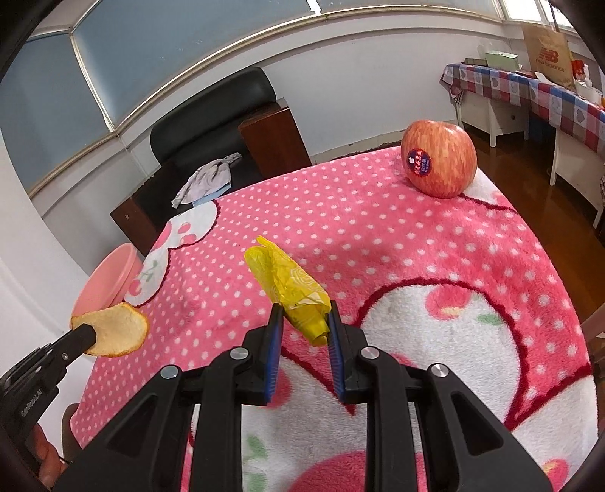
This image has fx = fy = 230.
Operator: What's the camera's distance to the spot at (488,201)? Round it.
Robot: Around 16 centimetres.
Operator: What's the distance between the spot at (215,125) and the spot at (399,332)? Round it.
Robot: Around 134 centimetres.
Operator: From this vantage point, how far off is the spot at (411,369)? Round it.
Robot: Its depth is about 7 centimetres.
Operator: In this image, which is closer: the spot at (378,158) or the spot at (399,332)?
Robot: The spot at (399,332).
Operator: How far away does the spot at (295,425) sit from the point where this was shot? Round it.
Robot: Close to 11 centimetres.
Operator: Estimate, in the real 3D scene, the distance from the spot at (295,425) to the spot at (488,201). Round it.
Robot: Approximately 24 centimetres.
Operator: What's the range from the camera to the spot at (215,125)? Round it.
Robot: Close to 111 centimetres.
